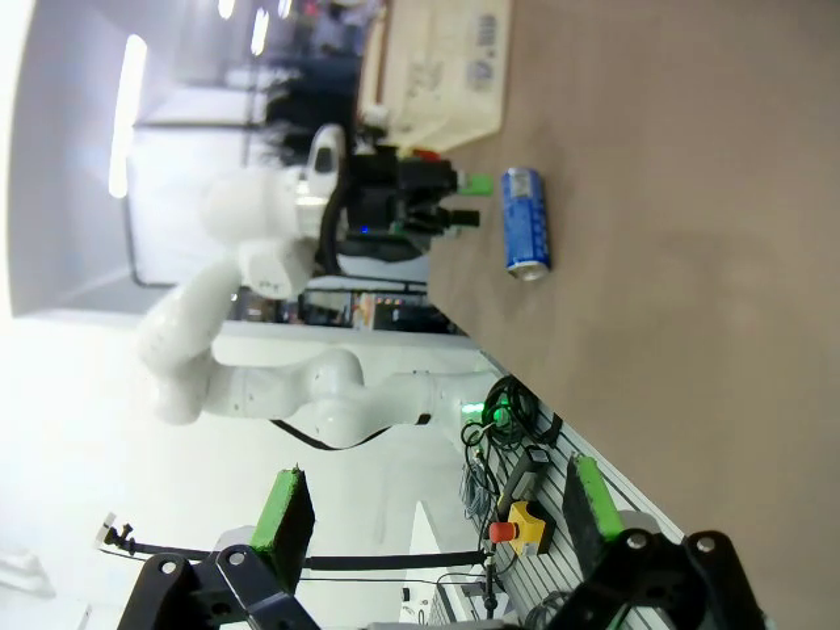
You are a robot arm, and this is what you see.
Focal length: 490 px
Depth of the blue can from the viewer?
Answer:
Depth: 55.7 cm.
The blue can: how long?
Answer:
Approximately 14.0 cm.
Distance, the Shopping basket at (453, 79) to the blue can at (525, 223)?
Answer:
They're about 30.1 cm apart.
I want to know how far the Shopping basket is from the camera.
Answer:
About 68.6 cm from the camera.
